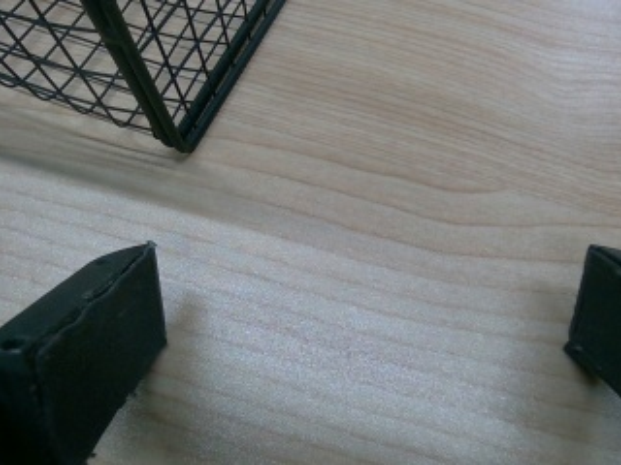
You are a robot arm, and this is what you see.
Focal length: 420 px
Seen from the camera, the spot at pixel (596, 217) lies at a depth of 10.5 centimetres.
Along the camera's viewing axis, the spot at pixel (284, 157) is 11.8 centimetres out.
Of the pair the spot at pixel (295, 169) and the spot at pixel (90, 64), the one farther out is the spot at pixel (90, 64).
In camera coordinates, the spot at pixel (379, 173) has a depth of 11.4 centimetres.
The range from the camera to the spot at pixel (189, 303) is 10.1 centimetres.
